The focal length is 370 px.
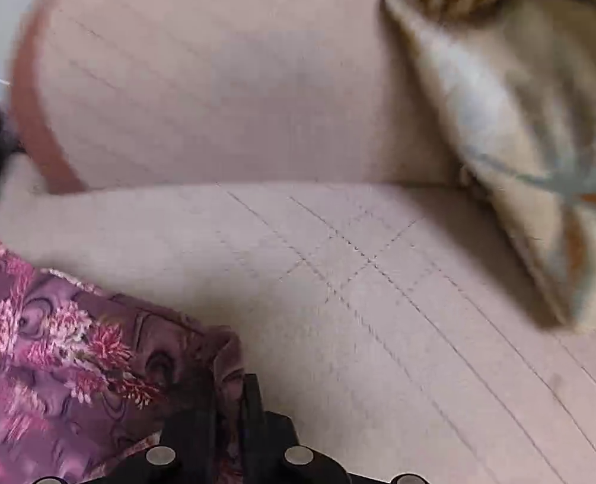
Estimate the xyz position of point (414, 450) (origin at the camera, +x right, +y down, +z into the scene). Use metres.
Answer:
(0.073, 0.115, 0.178)

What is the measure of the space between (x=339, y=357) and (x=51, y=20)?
1.345 feet

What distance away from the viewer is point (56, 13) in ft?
0.857

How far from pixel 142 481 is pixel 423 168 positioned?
28.6 centimetres

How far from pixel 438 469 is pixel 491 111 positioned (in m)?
0.203

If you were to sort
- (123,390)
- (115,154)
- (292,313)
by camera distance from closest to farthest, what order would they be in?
(123,390), (292,313), (115,154)

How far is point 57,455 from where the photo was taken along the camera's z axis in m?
0.135

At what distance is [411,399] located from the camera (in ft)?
0.646

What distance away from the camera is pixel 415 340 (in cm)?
22.0

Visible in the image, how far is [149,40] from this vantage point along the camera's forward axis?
25.1 cm

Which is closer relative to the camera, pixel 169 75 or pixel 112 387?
pixel 112 387

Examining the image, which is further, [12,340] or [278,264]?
[278,264]

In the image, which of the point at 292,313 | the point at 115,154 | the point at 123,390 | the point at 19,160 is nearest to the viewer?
the point at 123,390

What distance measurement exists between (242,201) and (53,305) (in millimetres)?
175

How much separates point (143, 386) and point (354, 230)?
18.5 cm

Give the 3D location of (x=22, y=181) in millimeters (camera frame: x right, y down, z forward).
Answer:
(-349, -92, 370)

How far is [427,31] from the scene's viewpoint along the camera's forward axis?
0.192 metres

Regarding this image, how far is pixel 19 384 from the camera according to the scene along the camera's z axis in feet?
0.509

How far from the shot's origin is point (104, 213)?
31.5cm

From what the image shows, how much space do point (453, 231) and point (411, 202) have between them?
4.2cm

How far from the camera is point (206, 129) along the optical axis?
28.5 centimetres

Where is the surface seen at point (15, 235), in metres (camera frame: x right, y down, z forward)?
(-0.303, -0.016, 0.311)
